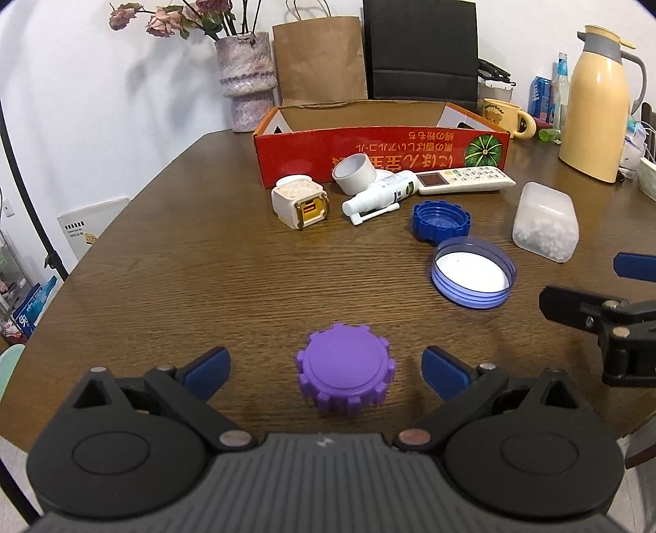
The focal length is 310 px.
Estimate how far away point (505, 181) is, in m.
0.31
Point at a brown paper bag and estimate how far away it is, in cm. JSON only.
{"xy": [320, 56], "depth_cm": 56.7}
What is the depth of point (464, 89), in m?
0.56
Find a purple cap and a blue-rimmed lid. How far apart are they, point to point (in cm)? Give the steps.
Purple cap: pixel (347, 367), depth: about 15.1 cm
Blue-rimmed lid: pixel (472, 271), depth: about 21.5 cm
Offset in the image plane: about 11.3 cm
Depth offset = 21.5 - 15.1 = 6.4 cm
Distance = sqrt(offset in the image plane^2 + depth offset^2) = sqrt(11.3^2 + 6.4^2) = 13.0 cm
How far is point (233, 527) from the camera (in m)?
0.03
